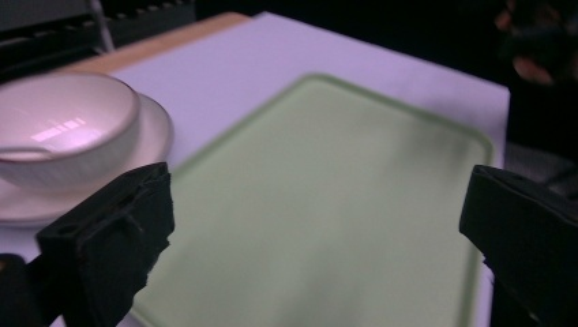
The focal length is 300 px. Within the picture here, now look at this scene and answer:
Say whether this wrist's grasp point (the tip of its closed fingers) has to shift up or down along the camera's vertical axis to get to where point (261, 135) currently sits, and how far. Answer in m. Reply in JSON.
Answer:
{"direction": "up", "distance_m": 0.040}

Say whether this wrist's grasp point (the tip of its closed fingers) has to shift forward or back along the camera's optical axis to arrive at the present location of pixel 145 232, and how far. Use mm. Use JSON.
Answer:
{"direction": "back", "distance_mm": 41}

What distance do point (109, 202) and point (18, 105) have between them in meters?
0.256

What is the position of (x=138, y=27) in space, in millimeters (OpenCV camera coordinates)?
(-1032, -932, 2011)

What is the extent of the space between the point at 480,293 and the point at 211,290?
200 millimetres

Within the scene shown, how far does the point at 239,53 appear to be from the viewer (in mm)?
500

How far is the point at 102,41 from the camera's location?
159.5 centimetres

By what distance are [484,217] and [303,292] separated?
0.524 ft

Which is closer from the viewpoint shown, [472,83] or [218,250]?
[218,250]

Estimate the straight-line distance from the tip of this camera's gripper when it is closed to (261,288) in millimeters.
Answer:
132

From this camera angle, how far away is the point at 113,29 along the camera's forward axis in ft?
6.394

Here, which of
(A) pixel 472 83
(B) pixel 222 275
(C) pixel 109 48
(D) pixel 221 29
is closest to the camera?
(B) pixel 222 275

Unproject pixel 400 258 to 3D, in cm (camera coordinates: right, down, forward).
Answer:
(9.1, 7.8, 24.3)

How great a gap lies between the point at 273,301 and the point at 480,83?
0.511 meters

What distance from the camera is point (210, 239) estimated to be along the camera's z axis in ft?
0.777

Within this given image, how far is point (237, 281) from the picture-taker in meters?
0.214

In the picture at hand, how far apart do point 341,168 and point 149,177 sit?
0.254m

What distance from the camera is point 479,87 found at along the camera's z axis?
0.493 metres

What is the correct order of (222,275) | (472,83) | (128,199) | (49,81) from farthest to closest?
(472,83) > (49,81) > (222,275) > (128,199)

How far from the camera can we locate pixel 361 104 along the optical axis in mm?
415

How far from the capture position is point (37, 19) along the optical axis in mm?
1402

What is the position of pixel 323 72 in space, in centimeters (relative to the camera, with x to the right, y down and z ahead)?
(5.2, -13.8, 44.8)

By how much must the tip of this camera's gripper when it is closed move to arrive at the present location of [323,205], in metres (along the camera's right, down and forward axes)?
(0.023, 0.031, 0.162)

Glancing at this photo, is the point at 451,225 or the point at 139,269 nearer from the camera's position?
the point at 139,269

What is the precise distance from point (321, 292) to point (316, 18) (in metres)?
1.122

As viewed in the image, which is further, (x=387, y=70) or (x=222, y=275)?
(x=387, y=70)

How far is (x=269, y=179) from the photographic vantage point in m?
0.292
